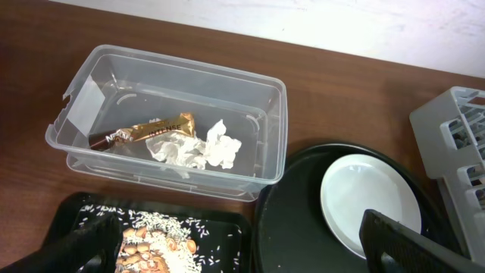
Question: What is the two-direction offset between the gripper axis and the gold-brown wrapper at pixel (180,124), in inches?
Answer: 4.0 left / 3.4 down

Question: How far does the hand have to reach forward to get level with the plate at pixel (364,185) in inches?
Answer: 12.1

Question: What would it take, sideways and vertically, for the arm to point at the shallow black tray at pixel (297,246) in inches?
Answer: 3.5 right / 10.3 down

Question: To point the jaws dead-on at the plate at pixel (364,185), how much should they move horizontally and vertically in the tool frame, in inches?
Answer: 9.1 right / 8.4 down

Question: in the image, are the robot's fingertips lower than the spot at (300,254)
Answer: no

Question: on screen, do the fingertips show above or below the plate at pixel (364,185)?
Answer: below

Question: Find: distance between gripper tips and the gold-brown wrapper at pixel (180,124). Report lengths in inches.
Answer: 13.0

